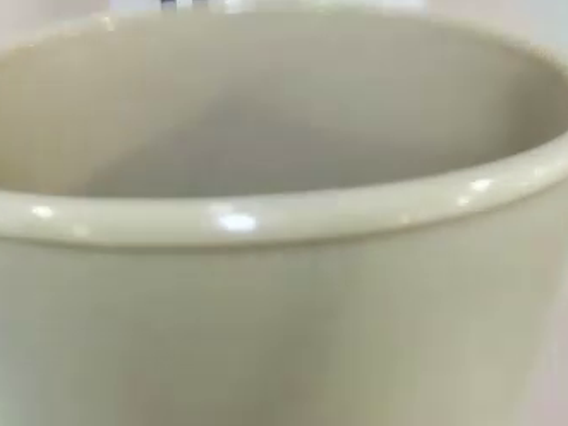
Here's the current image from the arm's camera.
Hey, which is nearer the camera, point (95, 4) or point (263, 110)?
=> Point (263, 110).
point (83, 220) or point (174, 71) nearer to camera
=> Point (83, 220).
What's the camera depth reading for point (347, 141), in metres? Round it.
=> 0.11m.
What's the camera depth reading for point (280, 112), in metres? Round it.
=> 0.11m.
So how far away from us is point (376, 62) in this picture, in metres? Round it.
=> 0.11m.
What is the true 3D distance from point (347, 141) to point (95, 4), in metres? Round it.
=> 0.45m.
So how far is point (280, 112) from point (83, 220), in metres? Round it.
=> 0.08m.
